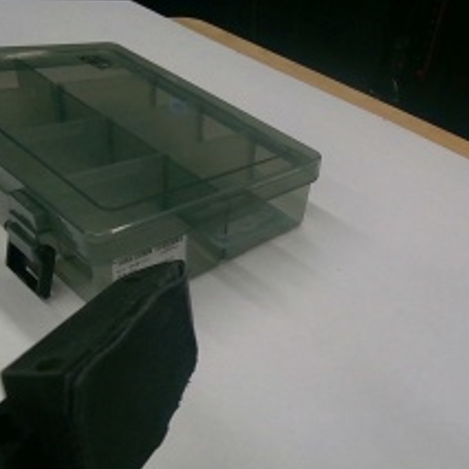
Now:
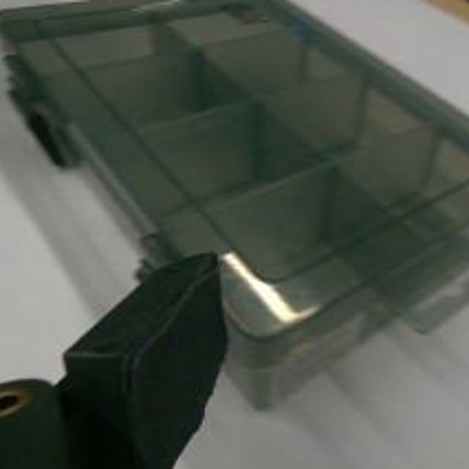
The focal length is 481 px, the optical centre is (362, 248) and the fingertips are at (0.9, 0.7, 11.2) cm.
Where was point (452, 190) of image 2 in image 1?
[247, 166]
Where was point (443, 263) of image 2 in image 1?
[241, 210]
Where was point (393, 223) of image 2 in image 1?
[202, 182]
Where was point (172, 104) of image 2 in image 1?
[37, 118]
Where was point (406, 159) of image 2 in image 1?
[220, 152]
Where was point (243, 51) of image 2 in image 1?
[98, 87]
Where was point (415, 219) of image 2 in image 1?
[217, 180]
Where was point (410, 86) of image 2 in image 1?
[230, 109]
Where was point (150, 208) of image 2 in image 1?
[17, 173]
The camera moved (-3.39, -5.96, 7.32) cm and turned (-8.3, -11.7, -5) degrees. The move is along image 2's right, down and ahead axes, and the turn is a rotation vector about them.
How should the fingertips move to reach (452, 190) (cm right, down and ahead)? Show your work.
In image 1: (247, 166)
Lens distortion: small
Corrected for the turn = (247, 166) rotated by (8.3, 11.7, 5) degrees = (356, 89)
Parallax in y = 89 - 190 = -101 px
Pixels from centre = 89 - 248 = -159 px
Depth = (focal length · move down - pixels from centre · move ahead) / parallax = (481 · (-5.96) - (-159) · 7.32) / (-101) = (-2866.76 - (-1163.88)) / (-101) = -1702.88 / (-101) = 16.9 cm
Right of the camera = (x - centre x) · depth / focal length = (452 - 362) · 16.9 / 481 = 3.2 cm
Down from the camera = (y - centre y) · depth / focal length = (190 - 248) · 16.9 / 481 = -2.0 cm
Offset = (right, down, depth) - fingertips = (3.2, -2.0, 16.9) - (0.9, 0.7, 11.2) = (2.3, -2.7, 5.7) cm
Between the fingers? no
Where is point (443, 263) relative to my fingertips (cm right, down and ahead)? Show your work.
In image 1: (241, 210)
Lens distortion: small
Corrected for the turn = (241, 210) rotated by (8.3, 11.7, 5) degrees = (347, 134)
Parallax in y = 134 - 263 = -129 px
Pixels from centre = 134 - 248 = -114 px
Depth = (focal length · move down - pixels from centre · move ahead) / parallax = (481 · (-5.96) - (-114) · 7.32) / (-129) = (-2866.76 - (-834.48)) / (-129) = -2032.28 / (-129) = 15.8 cm
Right of the camera = (x - centre x) · depth / focal length = (443 - 362) · 15.8 / 481 = 2.7 cm
Down from the camera = (y - centre y) · depth / focal length = (263 - 248) · 15.8 / 481 = 0.5 cm
Offset = (right, down, depth) - fingertips = (2.7, 0.5, 15.8) - (0.9, 0.7, 11.2) = (1.8, -0.2, 4.6) cm
Between the fingers? no
